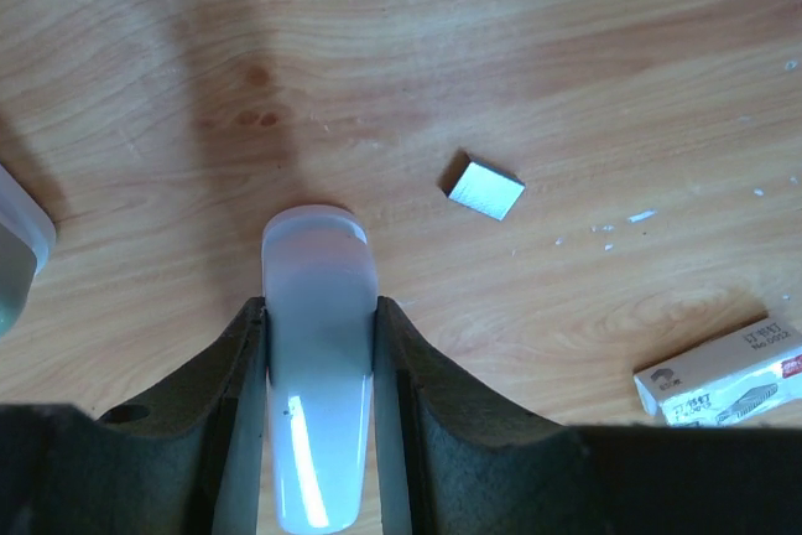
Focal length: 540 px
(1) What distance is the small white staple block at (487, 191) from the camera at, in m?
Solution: Somewhere near 0.149 m.
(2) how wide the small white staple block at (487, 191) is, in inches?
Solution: Probably around 0.5 in.
